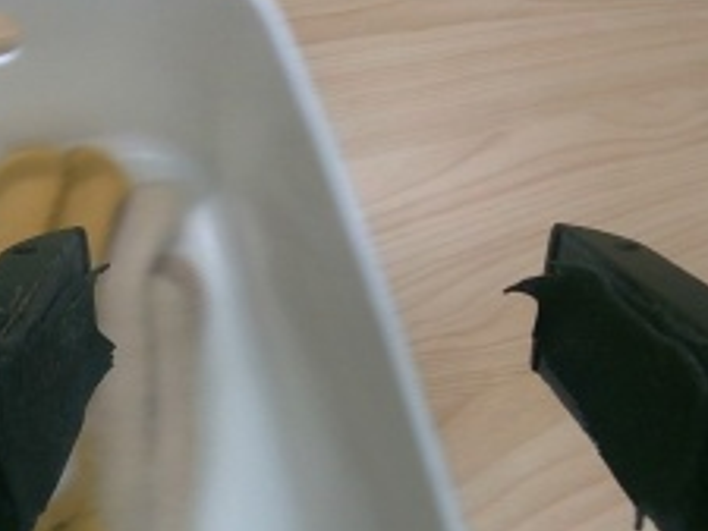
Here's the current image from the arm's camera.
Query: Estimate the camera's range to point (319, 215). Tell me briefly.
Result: From the lens, point (319, 215) is about 26 centimeters away.
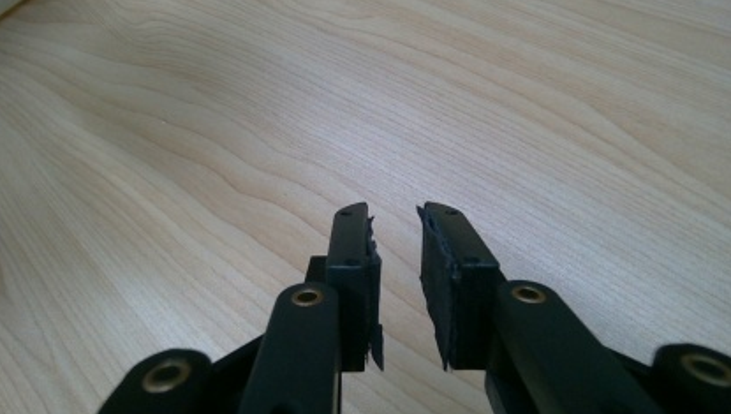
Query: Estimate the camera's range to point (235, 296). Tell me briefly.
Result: From the lens, point (235, 296) is about 16 centimeters away.
